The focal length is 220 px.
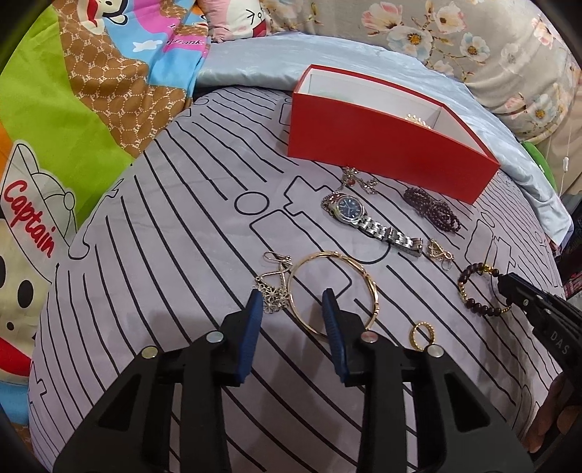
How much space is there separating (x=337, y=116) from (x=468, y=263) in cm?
17.4

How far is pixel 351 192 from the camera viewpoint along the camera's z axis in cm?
18.6

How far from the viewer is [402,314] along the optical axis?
12.8 cm

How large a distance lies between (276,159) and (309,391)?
18.7 cm

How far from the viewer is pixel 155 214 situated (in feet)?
0.49

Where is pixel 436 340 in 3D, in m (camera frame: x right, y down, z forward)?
(0.100, 0.072, 0.118)

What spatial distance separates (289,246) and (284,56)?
0.47 m

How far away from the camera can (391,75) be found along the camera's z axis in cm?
43.1

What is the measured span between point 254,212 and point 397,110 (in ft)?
0.99

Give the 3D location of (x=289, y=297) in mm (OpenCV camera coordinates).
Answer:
(-1, 36, 129)

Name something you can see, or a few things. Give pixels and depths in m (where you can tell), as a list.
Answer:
- small gold ring [422, 333]
- small gold charm [438, 252]: 0.159 m
- gold bangle [335, 291]
- silver pendant [358, 179]: 0.197 m
- cartoon monkey cover [73, 108]

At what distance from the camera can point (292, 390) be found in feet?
0.33

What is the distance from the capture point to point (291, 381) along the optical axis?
102 mm

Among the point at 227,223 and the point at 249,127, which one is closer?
the point at 227,223

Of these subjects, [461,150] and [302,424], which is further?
[461,150]

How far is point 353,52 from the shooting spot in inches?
23.73

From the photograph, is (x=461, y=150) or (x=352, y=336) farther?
(x=461, y=150)

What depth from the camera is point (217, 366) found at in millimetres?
63
